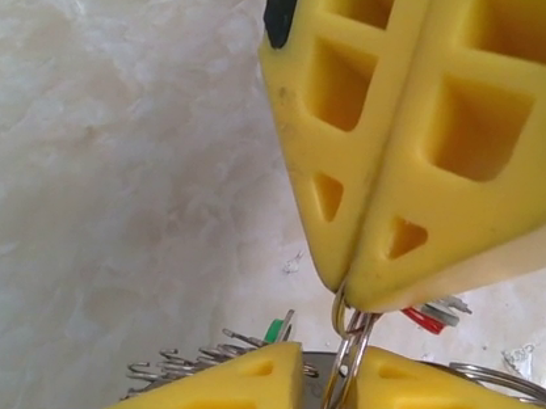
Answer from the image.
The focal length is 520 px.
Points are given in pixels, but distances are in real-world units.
The Euclidean distance from the spot at pixel (54, 3) to the spot at pixel (340, 39) measures forty-one centimetres.
The depth at the spot at pixel (54, 3) is forty-one centimetres.
From the lens, the spot at pixel (340, 39) is about six centimetres away.
The vector from the spot at pixel (112, 218) to the spot at pixel (11, 209) has a length of six centimetres.
